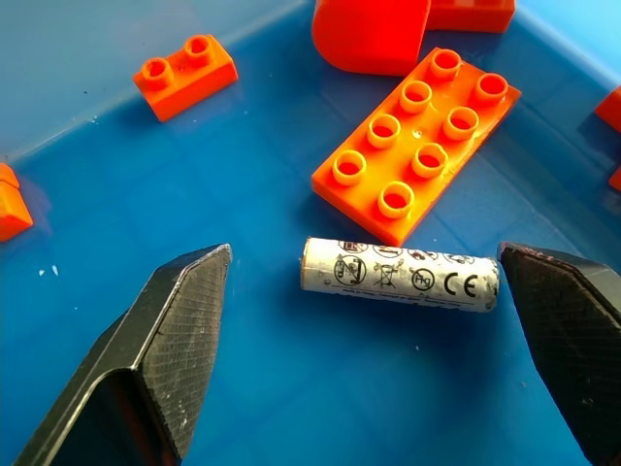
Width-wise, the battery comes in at 13 mm.
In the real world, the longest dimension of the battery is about 48 mm.
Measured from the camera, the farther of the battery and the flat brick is the flat brick.
